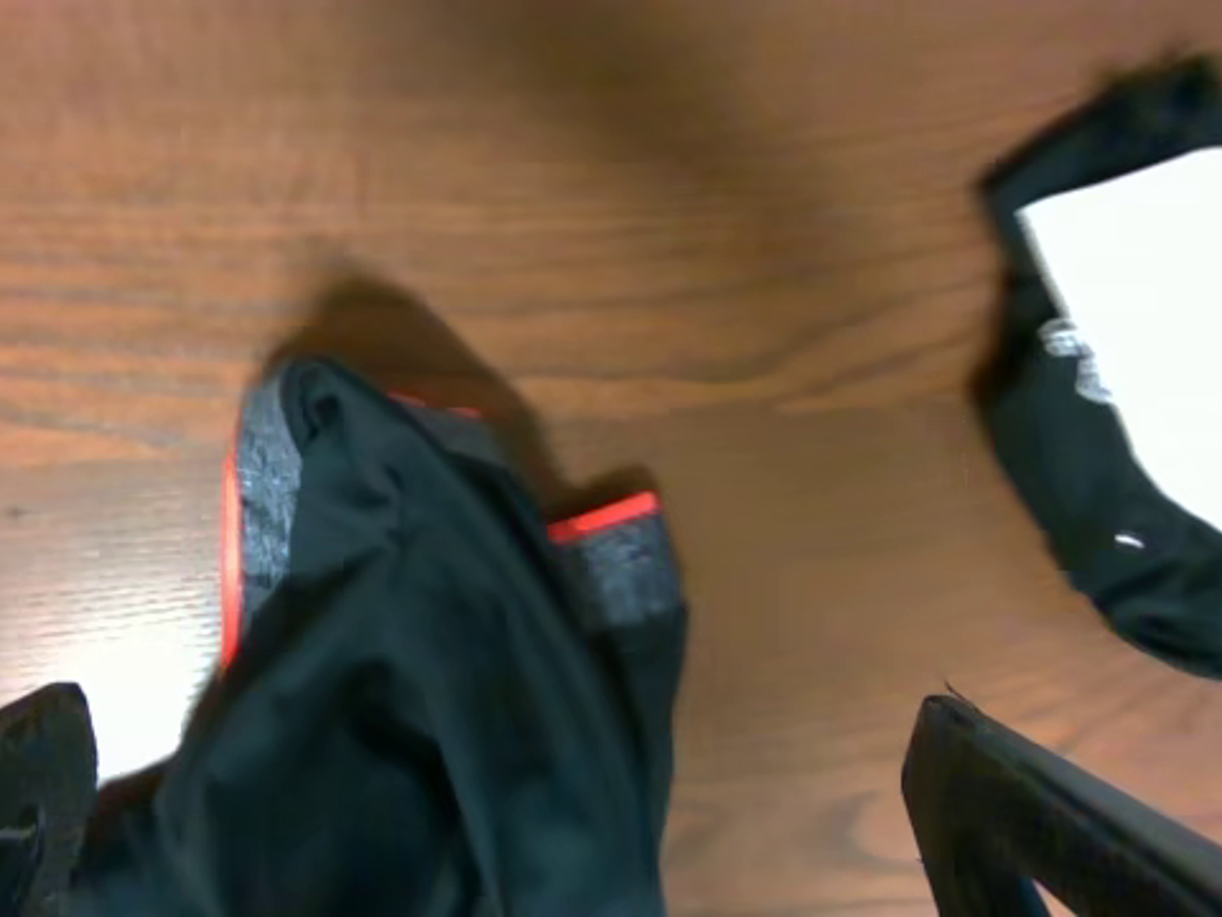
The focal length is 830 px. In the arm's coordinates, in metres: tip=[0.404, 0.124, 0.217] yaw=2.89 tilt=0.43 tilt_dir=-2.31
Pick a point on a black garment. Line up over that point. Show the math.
Black garment: pixel (1195, 597)
Where the gripper would land: (383, 521)
Offset right in the image ≈ 0.341 m
Offset up in the image ≈ -0.038 m
Image right, in the arm's axes = (cos(yaw), sin(yaw)) = (cos(2.89), sin(2.89)) = (-0.969, 0.249)
Image up, in the arm's axes = (-sin(yaw), cos(yaw)) = (-0.249, -0.969)
Move = offset right × image right + offset up × image up = 0.341 × (-0.969, 0.249) + (-0.038) × (-0.249, -0.969) = (-0.321, 0.122) m
Goal = tip + move = (0.404, 0.124) + (-0.321, 0.122) = (0.083, 0.246) m
Length of the move = √((-0.321)² + 0.122²) = 0.343 m
Already lined up (within 0.02 m)? 0.343 ≥ 0.02, so no
